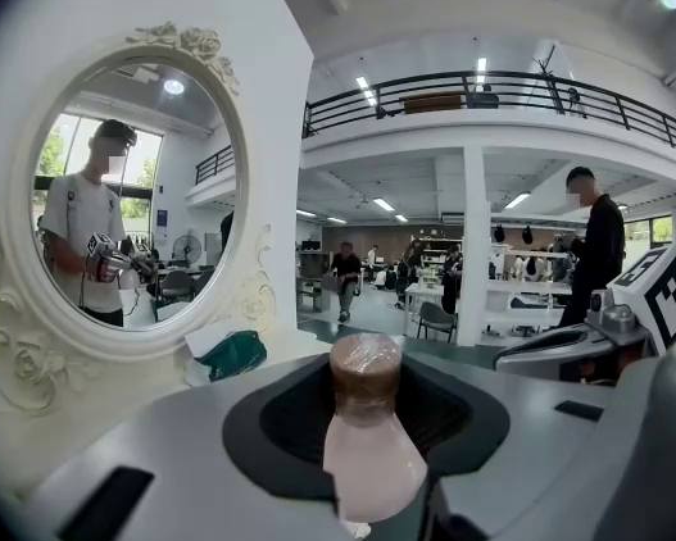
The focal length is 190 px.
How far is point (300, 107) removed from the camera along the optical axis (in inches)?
23.50

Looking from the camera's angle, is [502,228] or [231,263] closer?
[231,263]

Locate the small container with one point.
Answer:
(367, 427)

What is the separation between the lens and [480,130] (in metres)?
1.529

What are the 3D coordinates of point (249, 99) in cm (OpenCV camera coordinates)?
(-24.1, -43.6, 37.9)

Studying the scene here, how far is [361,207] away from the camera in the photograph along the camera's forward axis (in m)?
4.388

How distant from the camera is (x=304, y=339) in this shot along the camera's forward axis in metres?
0.546

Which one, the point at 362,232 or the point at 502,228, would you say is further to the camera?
the point at 362,232

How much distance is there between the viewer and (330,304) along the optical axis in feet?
13.585

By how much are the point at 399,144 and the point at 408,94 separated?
109.2 centimetres

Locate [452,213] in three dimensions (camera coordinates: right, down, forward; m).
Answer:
(2.866, -1.438, 4.255)

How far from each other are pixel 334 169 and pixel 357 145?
0.722m

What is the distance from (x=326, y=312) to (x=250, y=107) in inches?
147.70

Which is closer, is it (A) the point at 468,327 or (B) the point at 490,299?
(A) the point at 468,327

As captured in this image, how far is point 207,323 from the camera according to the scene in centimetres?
38.6

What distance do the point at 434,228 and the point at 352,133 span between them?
10.310 feet

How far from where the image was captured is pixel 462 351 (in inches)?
71.69

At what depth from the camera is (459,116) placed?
1556 millimetres
